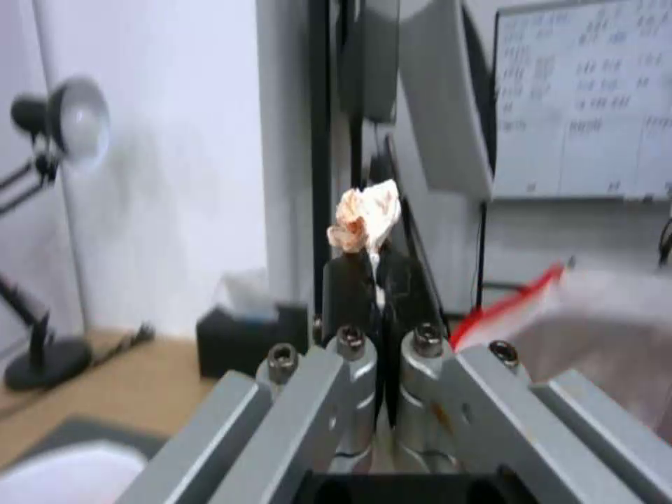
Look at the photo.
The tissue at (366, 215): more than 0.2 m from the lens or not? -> no
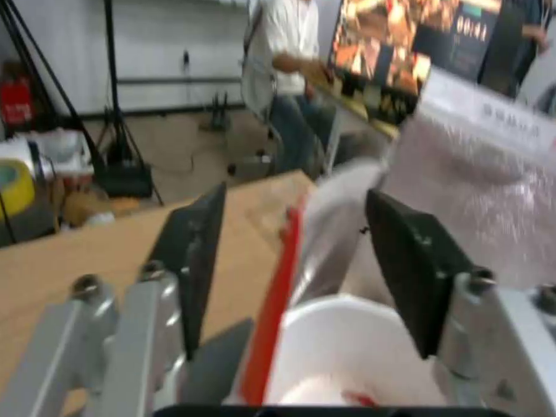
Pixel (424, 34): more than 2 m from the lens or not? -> no
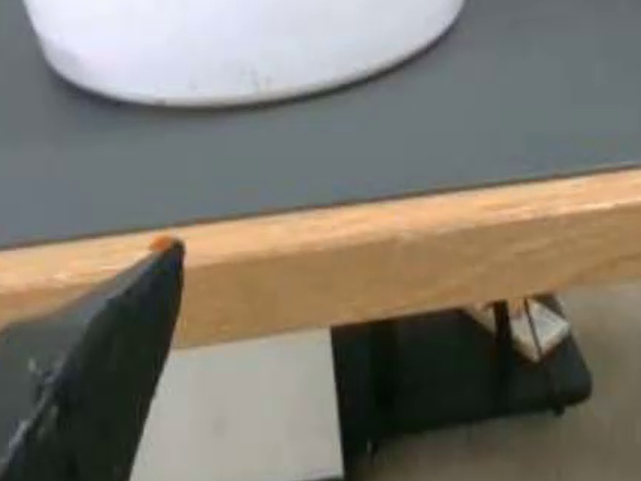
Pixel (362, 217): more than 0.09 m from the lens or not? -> yes
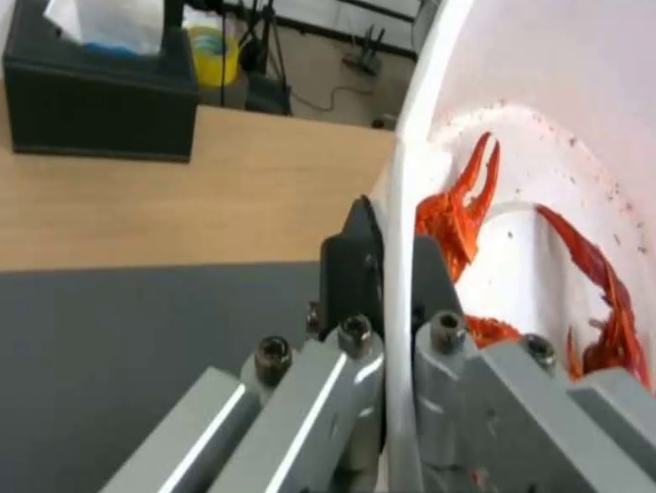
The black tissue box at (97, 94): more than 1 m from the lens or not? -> no
